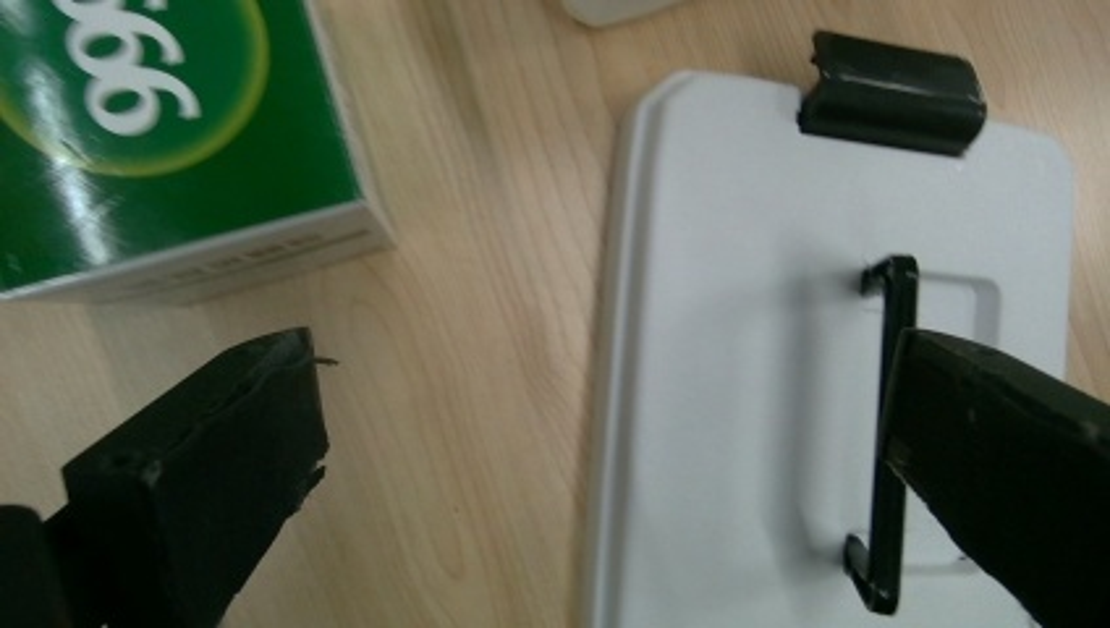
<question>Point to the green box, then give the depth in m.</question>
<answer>[158, 129], 0.116 meters</answer>
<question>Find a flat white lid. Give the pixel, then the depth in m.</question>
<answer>[839, 393], 0.201 meters</answer>
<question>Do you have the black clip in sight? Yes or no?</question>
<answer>Yes</answer>
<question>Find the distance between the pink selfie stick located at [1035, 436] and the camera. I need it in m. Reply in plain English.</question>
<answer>I don't see a pink selfie stick.</answer>
